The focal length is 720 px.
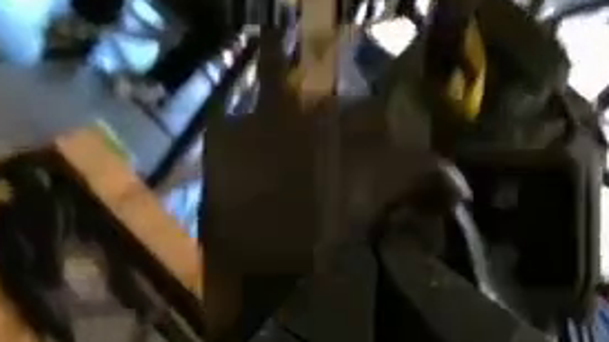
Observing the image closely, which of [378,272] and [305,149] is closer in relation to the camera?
[378,272]

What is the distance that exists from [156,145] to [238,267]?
8.749ft

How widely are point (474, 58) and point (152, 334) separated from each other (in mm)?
515

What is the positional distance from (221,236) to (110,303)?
49.2cm

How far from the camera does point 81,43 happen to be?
9.411 feet

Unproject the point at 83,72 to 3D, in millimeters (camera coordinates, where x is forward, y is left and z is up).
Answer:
(2864, 893, 399)

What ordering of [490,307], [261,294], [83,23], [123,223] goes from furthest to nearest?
[83,23] > [123,223] > [261,294] > [490,307]

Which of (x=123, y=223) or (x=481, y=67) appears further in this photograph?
(x=123, y=223)

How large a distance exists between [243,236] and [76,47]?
9.419ft

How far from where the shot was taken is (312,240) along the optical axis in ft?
0.63

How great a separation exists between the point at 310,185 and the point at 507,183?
64 mm

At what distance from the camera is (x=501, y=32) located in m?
0.22

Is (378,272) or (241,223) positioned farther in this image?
(241,223)

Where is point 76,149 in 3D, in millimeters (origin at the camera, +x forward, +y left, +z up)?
(847, 271, 25)

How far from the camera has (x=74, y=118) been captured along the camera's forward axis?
8.412 ft

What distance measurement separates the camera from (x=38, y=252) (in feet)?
2.12

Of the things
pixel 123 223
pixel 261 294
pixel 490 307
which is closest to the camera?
pixel 490 307

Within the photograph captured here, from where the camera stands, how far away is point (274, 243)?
194 millimetres

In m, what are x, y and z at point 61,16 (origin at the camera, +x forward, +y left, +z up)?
(2.991, 1.031, 0.654)

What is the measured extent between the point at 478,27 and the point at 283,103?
64mm

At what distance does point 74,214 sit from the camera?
70.6 centimetres

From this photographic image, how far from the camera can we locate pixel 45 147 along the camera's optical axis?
0.79 meters

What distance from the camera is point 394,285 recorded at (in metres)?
0.09
